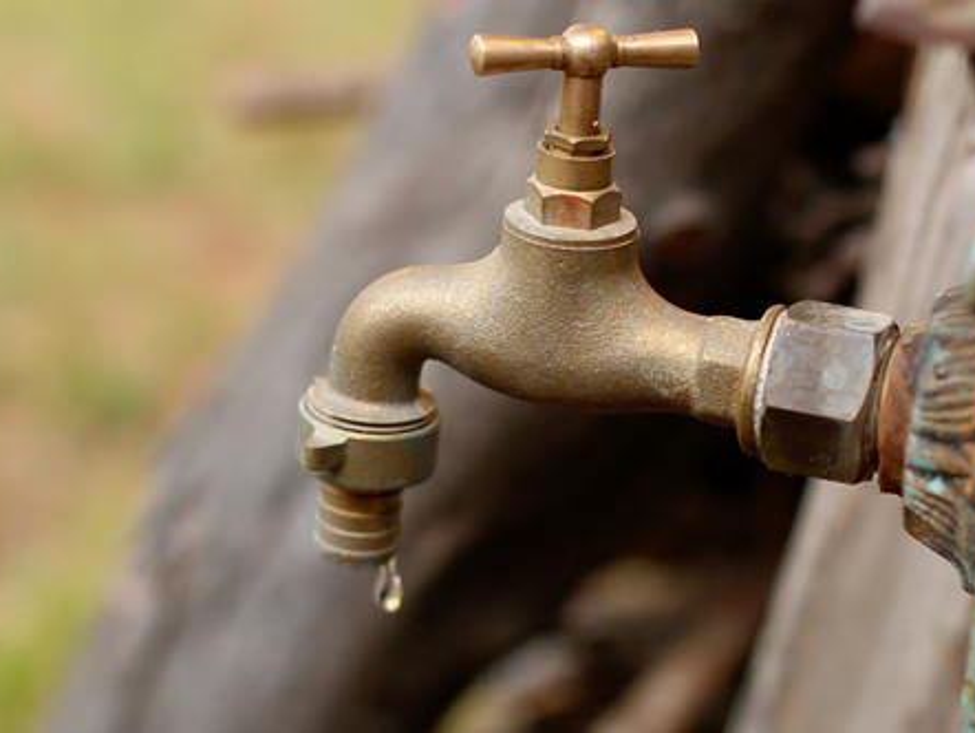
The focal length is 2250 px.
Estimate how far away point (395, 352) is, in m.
0.518
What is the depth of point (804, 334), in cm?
47.2
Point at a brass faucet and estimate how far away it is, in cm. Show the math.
Pixel: (574, 325)
Edges: (314, 383), (892, 321)
Span in pixels = √((892 - 314)² + (383 - 321)²) = 581 px
Physical span ≈ 12.7 cm
Distance = focal length × physical span / span in pixels = 2250 × 12.7 / 581 = 49.2 cm
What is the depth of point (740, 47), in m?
0.717
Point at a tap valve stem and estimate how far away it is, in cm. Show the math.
Pixel: (579, 113)
Edges: (559, 226), (594, 27)
Span in pixels = √((594 - 559)² + (226 - 27)²) = 202 px
Physical span ≈ 4.3 cm
Distance = focal length × physical span / span in pixels = 2250 × 4.3 / 202 = 47.9 cm
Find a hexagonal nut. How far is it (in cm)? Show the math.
Pixel: (823, 391)
Edges: (810, 475), (837, 305)
Span in pixels = √((837 - 810)² + (475 - 305)²) = 172 px
Physical span ≈ 3.6 cm
Distance = focal length × physical span / span in pixels = 2250 × 3.6 / 172 = 47.1 cm
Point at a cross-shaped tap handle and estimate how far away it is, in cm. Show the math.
Pixel: (583, 62)
Edges: (473, 69), (698, 58)
Span in pixels = √((698 - 473)² + (69 - 58)²) = 225 px
Physical span ≈ 4.7 cm
Distance = focal length × physical span / span in pixels = 2250 × 4.7 / 225 = 47.0 cm
